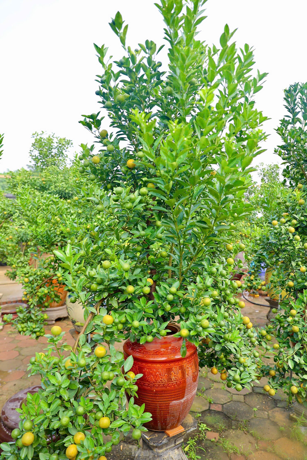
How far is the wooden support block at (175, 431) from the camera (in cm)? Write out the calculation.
Edge pixels: (166, 434), (183, 428)
True size ≈ 10.6 cm
Size in pixels = √((183 - 166)² + (434 - 428)²) = 18 px
Focal length ≈ 270 px
Distance from the camera = focal length × true size / size in pixels = 270 × 10.6 / 18 = 159.0 cm
